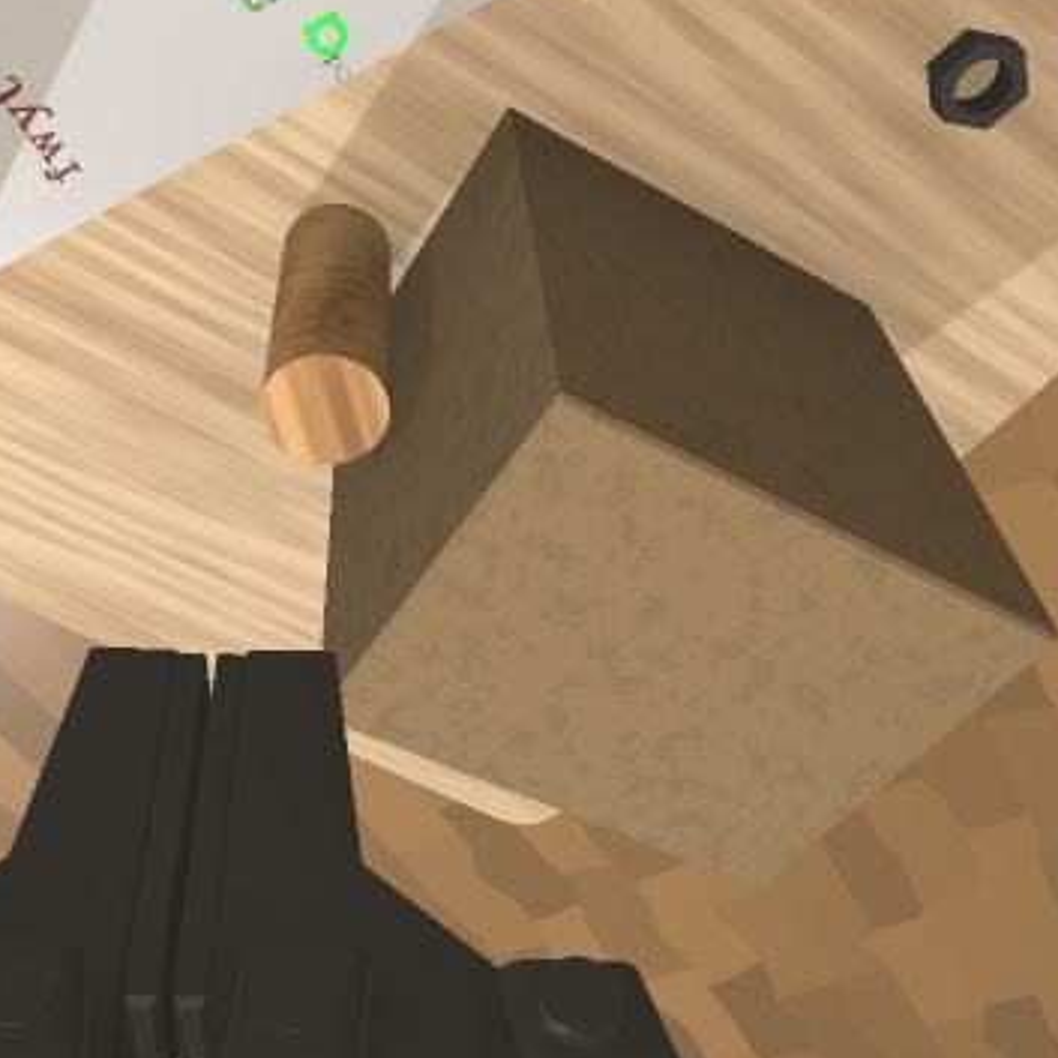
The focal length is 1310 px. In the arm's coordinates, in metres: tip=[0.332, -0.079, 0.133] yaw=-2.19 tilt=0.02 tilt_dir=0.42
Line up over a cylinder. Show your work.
Cylinder: pixel (331, 337)
Where the gripper would land: (313, 51)
Error right in the image ≈ 0.005 m
Error up in the image ≈ -0.026 m
Image right, in the arm's axes = (cos(yaw), sin(yaw)) = (cos(-2.19), sin(-2.19)) = (-0.580, -0.814)
Image up, in the arm's axes = (-sin(yaw), cos(yaw)) = (0.814, -0.580)
Move = error right × image right + error up × image up = 0.005 × (-0.580, -0.814) + (-0.026) × (0.814, -0.580) = (-0.024, 0.011) m
Goal = tip + move = (0.332, -0.079) + (-0.024, 0.011) = (0.308, -0.068) m
Length of the move = √((-0.024)² + 0.011²) = 0.026 m
Lined up already (within 0.02 m)? 0.026 ≥ 0.02, so no
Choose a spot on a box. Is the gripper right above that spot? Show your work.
Box: pixel (657, 523)
Where the gripper would land: (313, 51)
Error right in the image ≈ 0.046 m
Error up in the image ≈ -0.026 m
Image right, in the arm's axes = (cos(yaw), sin(yaw)) = (cos(-2.19), sin(-2.19)) = (-0.580, -0.814)
Image up, in the arm's axes = (-sin(yaw), cos(yaw)) = (0.814, -0.580)
Move = error right × image right + error up × image up = 0.046 × (-0.580, -0.814) + (-0.026) × (0.814, -0.580) = (-0.048, -0.022) m
Goal = tip + move = (0.332, -0.079) + (-0.048, -0.022) = (0.284, -0.101) m
Length of the move = √((-0.048)² + (-0.022)²) = 0.053 m
Lined up (within 0.02 m)? 0.053 ≥ 0.02, so no
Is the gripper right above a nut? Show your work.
Nut: pixel (993, 97)
Where the gripper would land: (313, 51)
Error right in the image ≈ 0.110 m
Error up in the image ≈ -0.004 m
Image right, in the arm's axes = (cos(yaw), sin(yaw)) = (cos(-2.19), sin(-2.19)) = (-0.580, -0.814)
Image up, in the arm's axes = (-sin(yaw), cos(yaw)) = (0.814, -0.580)
Move = error right × image right + error up × image up = 0.110 × (-0.580, -0.814) + (-0.004) × (0.814, -0.580) = (-0.067, -0.087) m
Goal = tip + move = (0.332, -0.079) + (-0.067, -0.087) = (0.265, -0.166) m
Length of the move = √((-0.067)² + (-0.087)²) = 0.110 m
Lined up (within 0.02 m)? 0.110 ≥ 0.02, so no
